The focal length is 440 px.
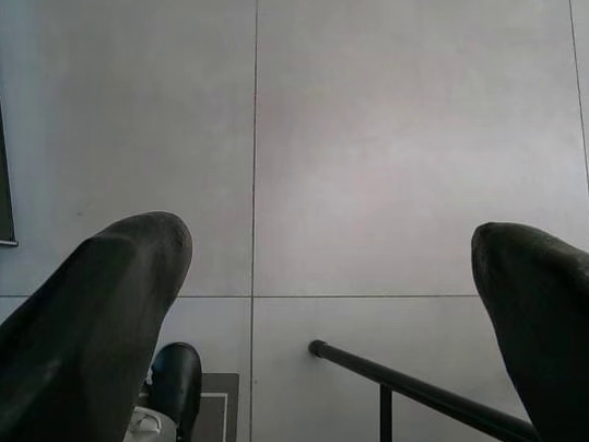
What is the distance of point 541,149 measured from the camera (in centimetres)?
74.4

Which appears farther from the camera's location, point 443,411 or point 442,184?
point 442,184

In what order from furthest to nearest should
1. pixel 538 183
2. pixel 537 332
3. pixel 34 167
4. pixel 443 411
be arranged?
pixel 538 183, pixel 34 167, pixel 443 411, pixel 537 332

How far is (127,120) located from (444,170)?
0.497 m

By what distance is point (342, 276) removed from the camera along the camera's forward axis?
2.221 feet

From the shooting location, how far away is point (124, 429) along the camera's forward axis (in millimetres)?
76

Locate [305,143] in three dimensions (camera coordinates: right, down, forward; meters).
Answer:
(0.017, -0.119, 0.681)

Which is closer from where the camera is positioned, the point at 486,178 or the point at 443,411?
the point at 443,411

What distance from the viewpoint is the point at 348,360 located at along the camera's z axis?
0.601 meters

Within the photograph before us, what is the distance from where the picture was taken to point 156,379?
628 millimetres

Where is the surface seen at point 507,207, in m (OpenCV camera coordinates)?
(0.348, -0.023, 0.726)

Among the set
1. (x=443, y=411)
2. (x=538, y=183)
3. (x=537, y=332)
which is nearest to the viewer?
(x=537, y=332)

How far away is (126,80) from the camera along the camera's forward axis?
2.120 feet

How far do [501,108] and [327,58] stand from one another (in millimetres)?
305

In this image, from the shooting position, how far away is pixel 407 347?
690 millimetres

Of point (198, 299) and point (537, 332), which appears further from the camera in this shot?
point (198, 299)

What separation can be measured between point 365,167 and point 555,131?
345mm

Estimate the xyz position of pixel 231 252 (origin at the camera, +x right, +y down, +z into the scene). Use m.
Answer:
(-0.094, 0.046, 0.655)

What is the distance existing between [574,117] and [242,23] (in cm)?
58.2

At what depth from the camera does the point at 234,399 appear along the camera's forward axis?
0.656 metres

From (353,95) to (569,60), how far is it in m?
0.399

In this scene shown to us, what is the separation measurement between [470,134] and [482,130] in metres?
0.023

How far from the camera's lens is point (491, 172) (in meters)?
0.726
